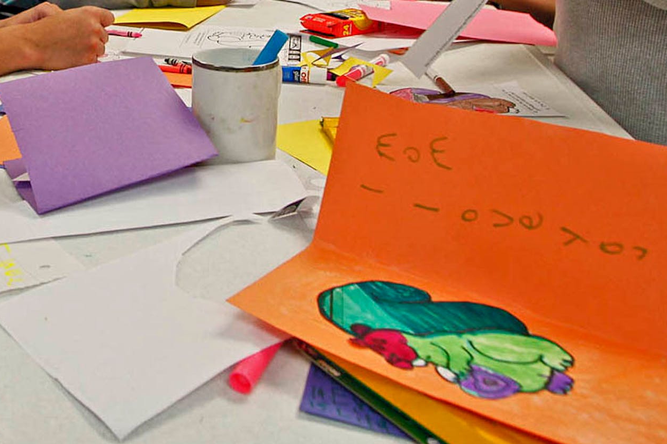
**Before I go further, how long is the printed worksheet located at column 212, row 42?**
About 0.24 meters.

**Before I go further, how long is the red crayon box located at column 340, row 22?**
About 0.11 meters.

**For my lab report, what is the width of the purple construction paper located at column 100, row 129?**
About 0.12 meters.

